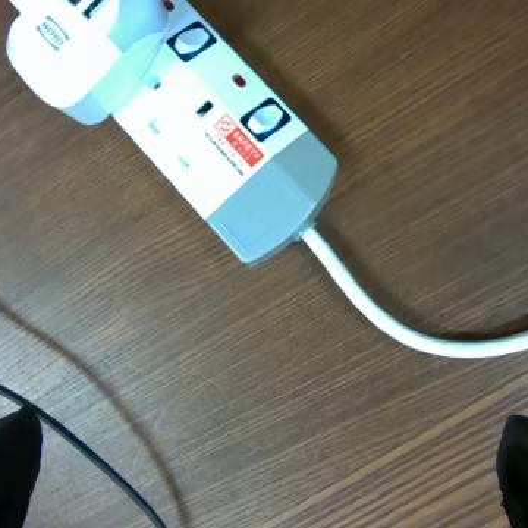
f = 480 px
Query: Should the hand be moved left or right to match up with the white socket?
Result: left
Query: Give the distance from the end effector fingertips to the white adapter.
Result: 0.18 metres
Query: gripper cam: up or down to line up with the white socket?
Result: up
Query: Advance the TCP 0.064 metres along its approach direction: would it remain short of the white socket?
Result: yes
